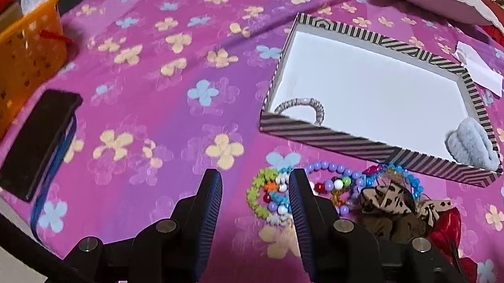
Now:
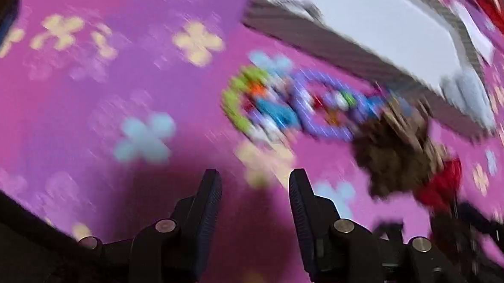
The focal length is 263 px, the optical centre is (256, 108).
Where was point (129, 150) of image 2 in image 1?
hidden
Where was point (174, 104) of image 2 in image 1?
hidden
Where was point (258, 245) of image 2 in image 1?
out of view
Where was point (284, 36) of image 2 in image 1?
[291, 136]
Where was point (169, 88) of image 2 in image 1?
hidden
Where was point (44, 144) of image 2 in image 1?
[113, 232]
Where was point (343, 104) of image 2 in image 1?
[341, 187]
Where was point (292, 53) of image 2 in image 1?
[300, 149]
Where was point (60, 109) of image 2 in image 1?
[123, 207]
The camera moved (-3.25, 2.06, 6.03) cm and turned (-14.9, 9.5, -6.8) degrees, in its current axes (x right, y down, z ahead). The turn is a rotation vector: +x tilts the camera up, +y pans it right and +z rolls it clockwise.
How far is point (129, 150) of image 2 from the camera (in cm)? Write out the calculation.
Same point in image 1: hidden, so can't triangulate
Depth ~ 15.2 cm
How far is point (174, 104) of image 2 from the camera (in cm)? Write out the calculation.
Same point in image 1: hidden, so can't triangulate
Depth ~ 17.6 cm
